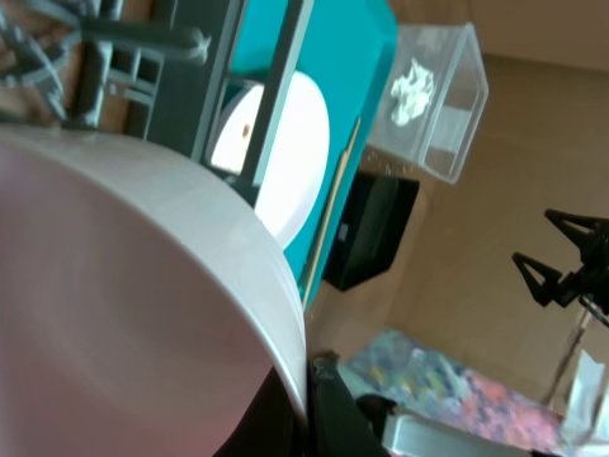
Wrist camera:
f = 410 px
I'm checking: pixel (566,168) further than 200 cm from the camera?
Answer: Nope
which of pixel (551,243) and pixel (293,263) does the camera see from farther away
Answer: Pixel (551,243)
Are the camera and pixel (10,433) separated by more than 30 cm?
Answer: Nope
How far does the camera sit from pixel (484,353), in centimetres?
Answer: 110.8 cm
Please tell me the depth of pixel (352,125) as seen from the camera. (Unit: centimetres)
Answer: 53.3 cm
